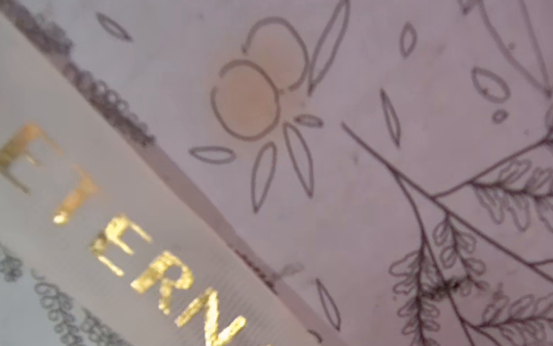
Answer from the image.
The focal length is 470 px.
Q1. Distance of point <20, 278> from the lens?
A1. 9.0 centimeters.

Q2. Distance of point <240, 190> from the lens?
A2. 8.1 centimeters.

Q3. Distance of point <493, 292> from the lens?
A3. 7.3 centimeters.

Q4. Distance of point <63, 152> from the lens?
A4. 8.6 centimeters.

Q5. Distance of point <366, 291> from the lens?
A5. 7.8 centimeters.

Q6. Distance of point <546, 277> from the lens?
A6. 7.1 centimeters.

